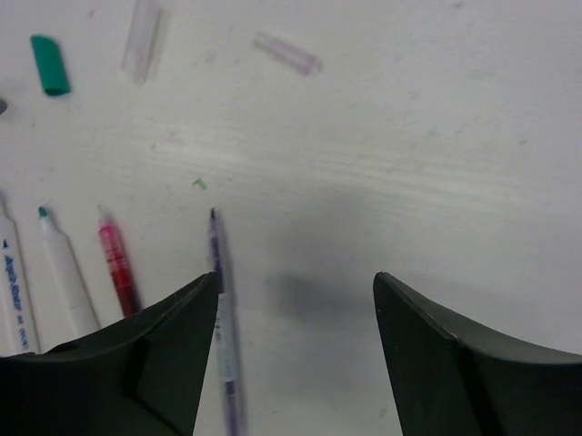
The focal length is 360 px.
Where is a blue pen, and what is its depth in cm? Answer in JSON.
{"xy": [225, 317], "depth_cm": 19.6}
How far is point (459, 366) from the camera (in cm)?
7.1
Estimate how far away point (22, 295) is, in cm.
21.0
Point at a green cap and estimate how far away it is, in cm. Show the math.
Pixel: (45, 47)
Edges: (38, 67), (62, 61)
Apparent size = √((62 − 38)² + (67 − 61)²) = 25 px
Physical size ≈ 1.3 cm
Depth = focal length × physical size ÷ apparent size = 360 × 1.3 ÷ 25 = 18.7 cm
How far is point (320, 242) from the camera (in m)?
0.191
